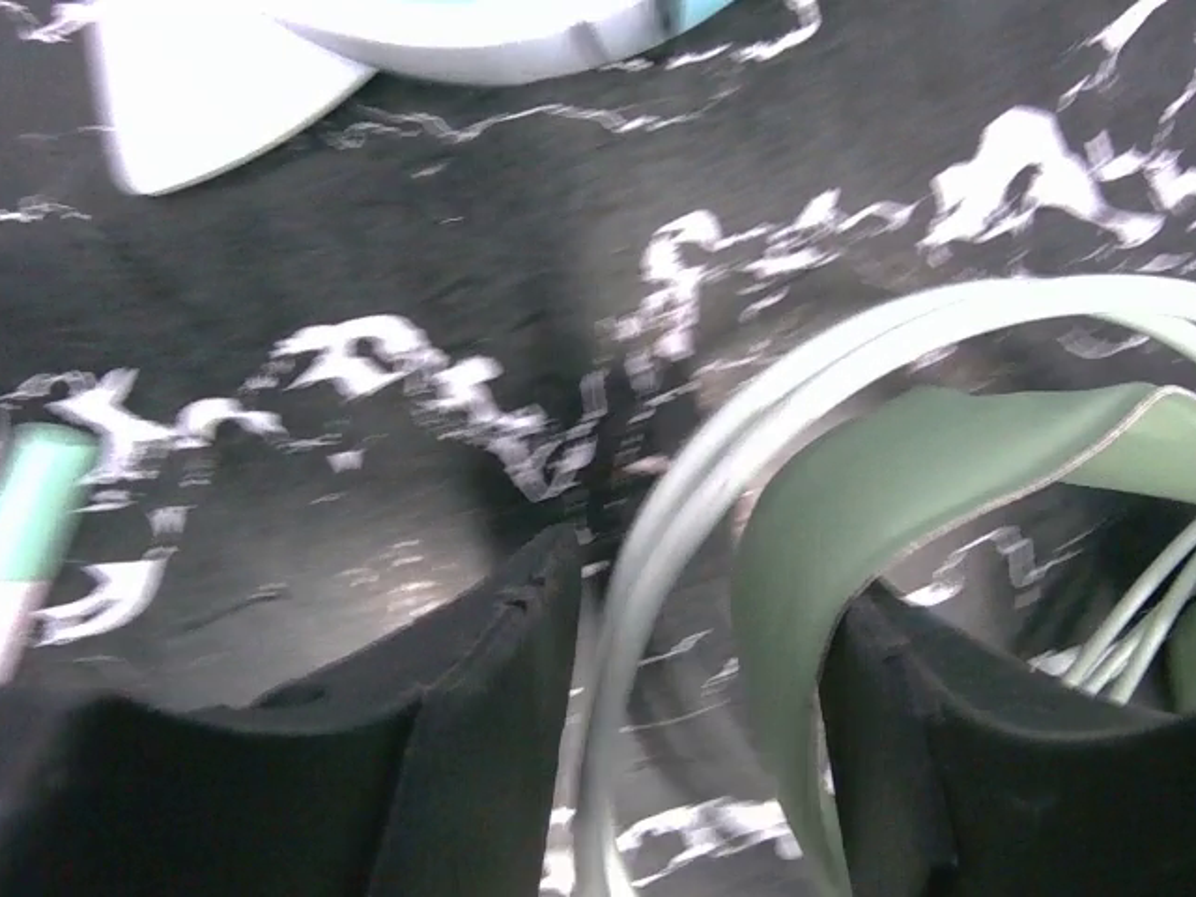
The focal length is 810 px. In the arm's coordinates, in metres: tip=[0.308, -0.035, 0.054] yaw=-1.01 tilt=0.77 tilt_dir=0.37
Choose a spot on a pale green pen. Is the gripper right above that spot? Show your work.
Pale green pen: pixel (8, 561)
Going straight down, the gripper lands at: (662, 517)
Offset right in the picture ≈ -0.132 m
Offset up in the picture ≈ -0.006 m
Picture right, in the arm's axes = (cos(yaw), sin(yaw)) = (cos(-1.01), sin(-1.01)) = (0.532, -0.847)
Picture up, in the arm's axes = (-sin(yaw), cos(yaw)) = (0.847, 0.532)
Move = offset right × picture right + offset up × picture up = -0.132 × (0.532, -0.847) + (-0.006) × (0.847, 0.532) = (-0.075, 0.109) m
New position = tip + move = (0.308, -0.035) + (-0.075, 0.109) = (0.233, 0.074) m
Distance to move = √((-0.075)² + 0.109²) = 0.132 m
Lined up (within 0.02 m)? 0.132 ≥ 0.02, so no
